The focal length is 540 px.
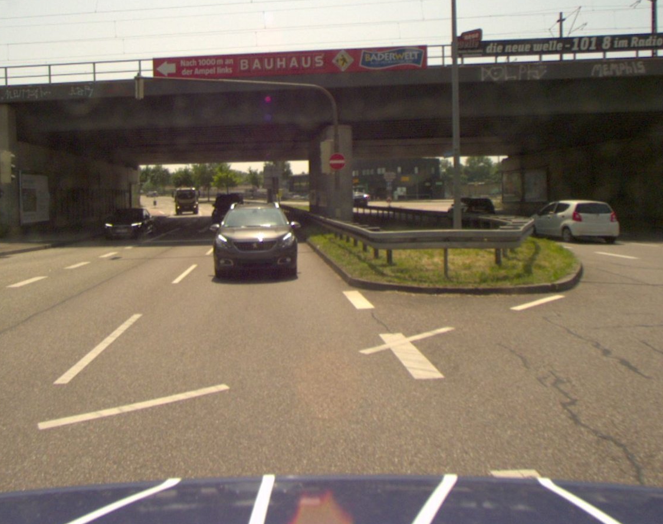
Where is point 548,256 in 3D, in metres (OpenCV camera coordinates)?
(4.79, -0.17, 12.98)

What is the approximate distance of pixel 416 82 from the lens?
22691mm

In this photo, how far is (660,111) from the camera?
2515 centimetres

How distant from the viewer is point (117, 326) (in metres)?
7.28

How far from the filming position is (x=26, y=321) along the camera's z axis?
300 inches

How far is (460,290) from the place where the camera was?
347 inches

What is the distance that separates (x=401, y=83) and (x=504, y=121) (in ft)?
20.4

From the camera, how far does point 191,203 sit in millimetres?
54787

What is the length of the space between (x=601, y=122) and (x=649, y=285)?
20.0 m

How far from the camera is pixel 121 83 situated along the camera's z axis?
893 inches

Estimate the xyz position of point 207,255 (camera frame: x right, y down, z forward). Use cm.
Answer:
(-405, -22, 1671)

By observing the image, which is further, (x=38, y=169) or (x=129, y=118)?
(x=38, y=169)

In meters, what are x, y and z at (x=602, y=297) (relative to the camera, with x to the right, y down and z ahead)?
(4.32, 0.53, 9.50)

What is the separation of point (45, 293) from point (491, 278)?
8.31 m

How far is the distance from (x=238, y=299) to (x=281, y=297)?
75 cm

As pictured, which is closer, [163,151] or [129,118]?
[129,118]

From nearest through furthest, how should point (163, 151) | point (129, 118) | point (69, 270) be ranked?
point (69, 270)
point (129, 118)
point (163, 151)

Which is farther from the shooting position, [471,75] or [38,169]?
[38,169]

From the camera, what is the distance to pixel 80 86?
22.6 m

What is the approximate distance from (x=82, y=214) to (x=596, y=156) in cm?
3461

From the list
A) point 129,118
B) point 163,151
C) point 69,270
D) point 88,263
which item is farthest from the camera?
point 163,151

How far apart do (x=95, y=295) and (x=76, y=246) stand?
1283 cm

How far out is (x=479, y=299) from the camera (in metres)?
8.35
